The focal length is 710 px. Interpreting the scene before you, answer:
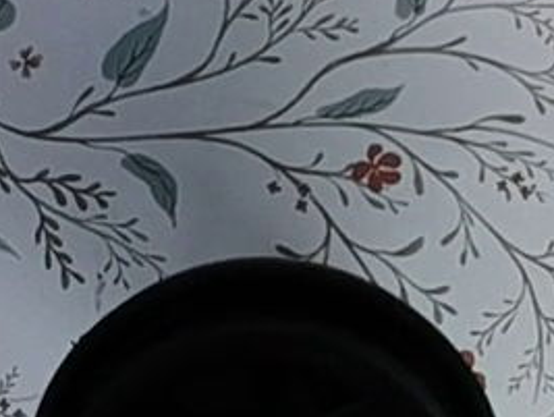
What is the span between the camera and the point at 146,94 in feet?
0.756

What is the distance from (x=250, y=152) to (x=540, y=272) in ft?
0.352

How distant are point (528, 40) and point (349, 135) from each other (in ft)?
0.239

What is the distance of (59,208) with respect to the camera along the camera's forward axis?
230 millimetres

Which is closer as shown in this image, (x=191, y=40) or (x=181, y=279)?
(x=181, y=279)

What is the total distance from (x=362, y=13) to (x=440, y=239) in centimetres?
8.1

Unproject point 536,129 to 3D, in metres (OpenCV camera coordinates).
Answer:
(0.089, -0.027, 0.232)

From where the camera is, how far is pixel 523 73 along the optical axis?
232mm

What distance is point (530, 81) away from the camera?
0.761ft

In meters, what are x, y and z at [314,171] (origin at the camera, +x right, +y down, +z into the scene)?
(0.012, -0.012, 0.231)

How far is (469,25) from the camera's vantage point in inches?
9.14

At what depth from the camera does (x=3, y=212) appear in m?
0.229

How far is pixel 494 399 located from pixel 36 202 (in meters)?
0.170

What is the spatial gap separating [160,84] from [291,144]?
48 millimetres

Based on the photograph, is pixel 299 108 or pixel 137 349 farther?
pixel 299 108

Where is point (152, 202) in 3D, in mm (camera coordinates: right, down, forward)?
(-41, -2, 230)

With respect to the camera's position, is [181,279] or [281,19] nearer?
[181,279]

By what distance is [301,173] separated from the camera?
0.231 m

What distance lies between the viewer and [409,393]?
109 mm

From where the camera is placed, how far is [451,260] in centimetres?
23.1

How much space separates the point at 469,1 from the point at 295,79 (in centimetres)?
6.8
